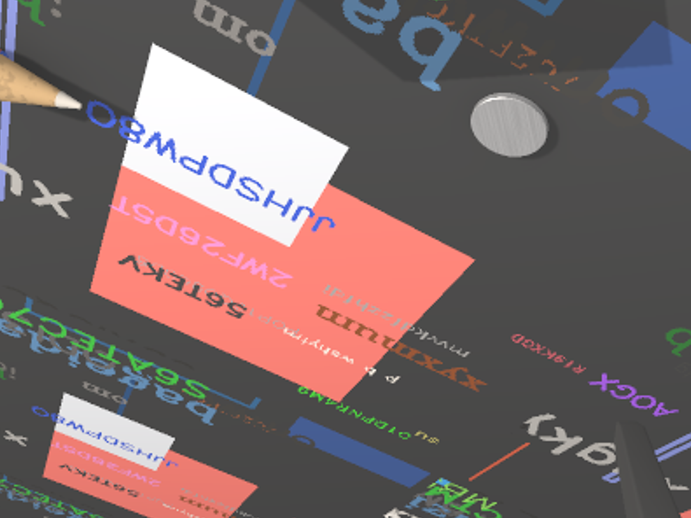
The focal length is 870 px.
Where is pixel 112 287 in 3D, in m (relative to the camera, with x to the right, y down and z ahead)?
(-0.081, 0.010, 0.325)

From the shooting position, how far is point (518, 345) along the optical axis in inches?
10.76

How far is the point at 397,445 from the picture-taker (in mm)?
358

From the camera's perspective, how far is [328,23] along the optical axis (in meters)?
0.20

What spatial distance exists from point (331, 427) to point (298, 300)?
3.56 inches

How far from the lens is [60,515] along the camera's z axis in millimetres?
584

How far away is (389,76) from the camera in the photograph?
20.4cm

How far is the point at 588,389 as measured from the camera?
28.0 cm

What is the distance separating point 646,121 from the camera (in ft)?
0.62

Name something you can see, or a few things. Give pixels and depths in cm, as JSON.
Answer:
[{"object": "coin", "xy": [509, 125], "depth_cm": 20.0}]

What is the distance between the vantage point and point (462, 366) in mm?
294

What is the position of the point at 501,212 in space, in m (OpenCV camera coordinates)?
(0.041, -0.012, 0.227)
